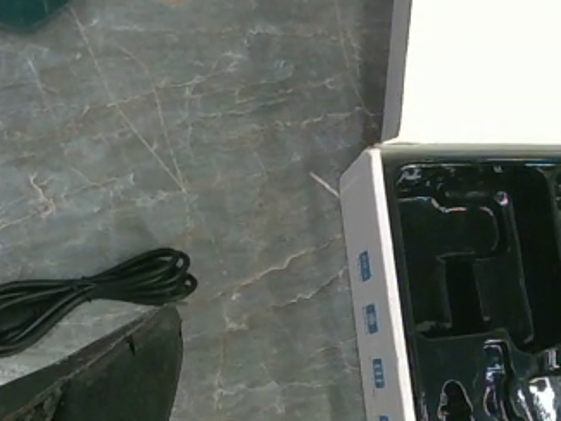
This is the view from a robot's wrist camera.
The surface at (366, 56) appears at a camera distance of 43.8 cm.
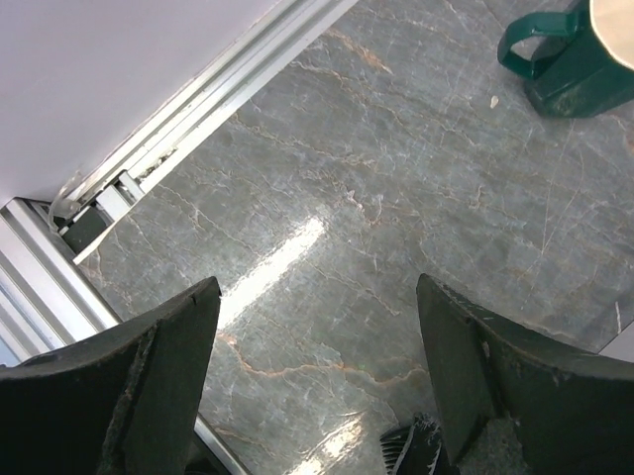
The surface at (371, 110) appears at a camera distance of 34.2 cm.
